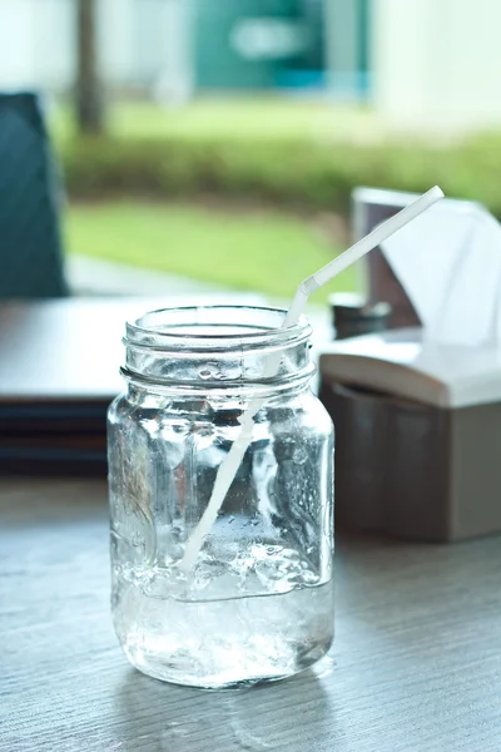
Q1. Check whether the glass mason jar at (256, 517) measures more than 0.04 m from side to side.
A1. yes

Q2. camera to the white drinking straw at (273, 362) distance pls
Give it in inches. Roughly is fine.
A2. 24 in

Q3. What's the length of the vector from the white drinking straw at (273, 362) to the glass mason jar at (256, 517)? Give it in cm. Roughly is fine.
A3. 6 cm

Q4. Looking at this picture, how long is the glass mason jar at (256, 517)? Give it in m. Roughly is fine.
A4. 0.13 m

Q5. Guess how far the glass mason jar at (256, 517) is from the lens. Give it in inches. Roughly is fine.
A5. 25 in

